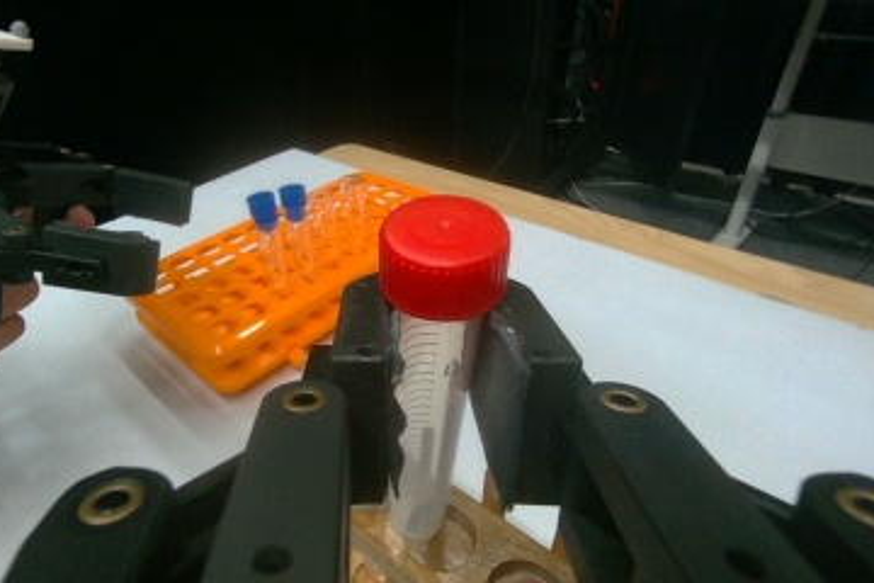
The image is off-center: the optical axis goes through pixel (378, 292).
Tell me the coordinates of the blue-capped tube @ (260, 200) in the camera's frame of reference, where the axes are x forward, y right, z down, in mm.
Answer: (304, -68, -53)
